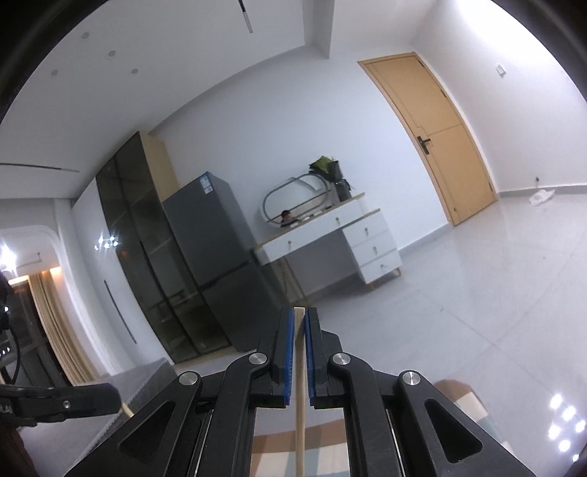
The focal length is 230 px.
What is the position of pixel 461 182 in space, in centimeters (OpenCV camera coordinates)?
(182.6, -82.1, 197.5)

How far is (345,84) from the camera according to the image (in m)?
1.868

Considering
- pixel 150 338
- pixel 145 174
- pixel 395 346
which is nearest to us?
pixel 395 346

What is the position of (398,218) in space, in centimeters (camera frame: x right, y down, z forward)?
(97.5, -35.6, 206.5)

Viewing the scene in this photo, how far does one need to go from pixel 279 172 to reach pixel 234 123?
0.737 meters

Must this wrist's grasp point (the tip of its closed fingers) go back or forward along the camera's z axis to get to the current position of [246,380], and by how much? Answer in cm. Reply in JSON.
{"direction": "back", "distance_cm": 6.1}

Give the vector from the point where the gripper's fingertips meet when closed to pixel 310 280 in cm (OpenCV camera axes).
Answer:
(10.0, 21.1, 205.5)

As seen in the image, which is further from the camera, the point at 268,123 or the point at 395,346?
the point at 268,123

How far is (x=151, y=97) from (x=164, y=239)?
57.77 inches

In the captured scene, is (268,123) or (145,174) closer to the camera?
(145,174)

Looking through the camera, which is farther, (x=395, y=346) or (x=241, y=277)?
(x=241, y=277)

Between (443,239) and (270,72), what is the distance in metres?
2.539

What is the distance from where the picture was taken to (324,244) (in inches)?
83.65

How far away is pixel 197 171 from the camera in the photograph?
2.042 meters

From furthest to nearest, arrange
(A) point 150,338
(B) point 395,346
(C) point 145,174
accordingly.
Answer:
(A) point 150,338, (C) point 145,174, (B) point 395,346

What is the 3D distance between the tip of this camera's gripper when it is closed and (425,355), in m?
0.946

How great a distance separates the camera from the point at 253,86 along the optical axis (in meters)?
1.889

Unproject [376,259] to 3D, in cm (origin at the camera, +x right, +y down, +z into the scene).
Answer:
(58.1, 3.8, 165.5)

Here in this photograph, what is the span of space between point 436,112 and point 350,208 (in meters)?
1.795

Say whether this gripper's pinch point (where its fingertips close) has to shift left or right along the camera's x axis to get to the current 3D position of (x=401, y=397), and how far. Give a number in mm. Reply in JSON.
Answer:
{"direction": "right", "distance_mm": 34}

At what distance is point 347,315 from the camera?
1566mm

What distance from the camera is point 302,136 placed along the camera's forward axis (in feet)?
6.460

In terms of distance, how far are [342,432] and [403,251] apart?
2.040 metres

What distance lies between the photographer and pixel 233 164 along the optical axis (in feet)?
6.637

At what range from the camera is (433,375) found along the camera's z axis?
2.199ft

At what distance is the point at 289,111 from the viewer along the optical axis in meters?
1.931

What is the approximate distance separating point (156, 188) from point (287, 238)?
4.161 ft
